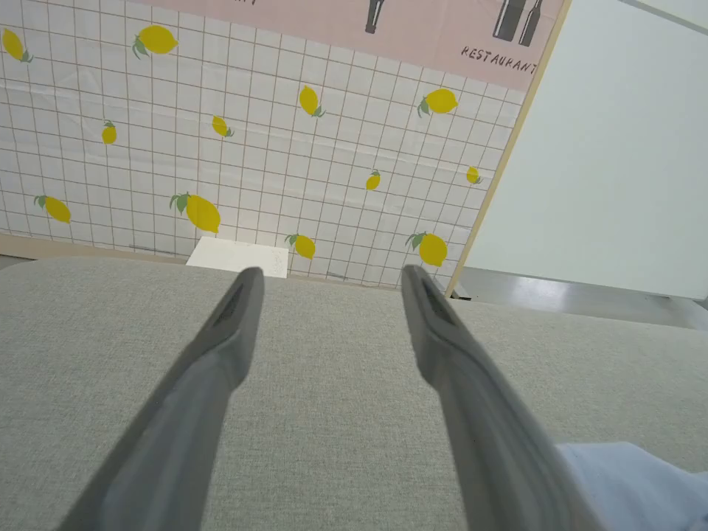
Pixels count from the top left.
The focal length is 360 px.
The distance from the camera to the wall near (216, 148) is 0.766 meters.
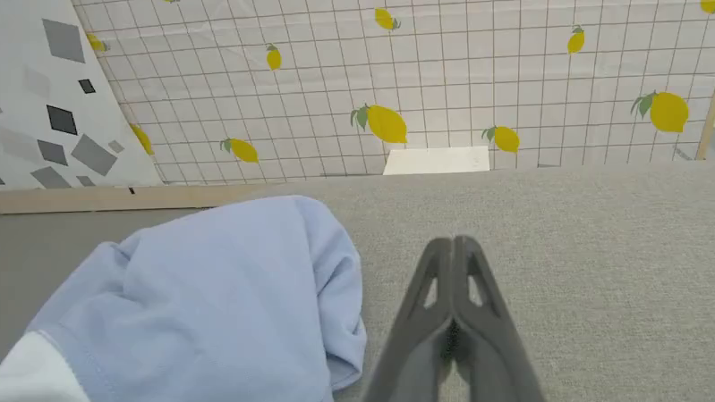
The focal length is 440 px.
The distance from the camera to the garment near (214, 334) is 0.211 meters.
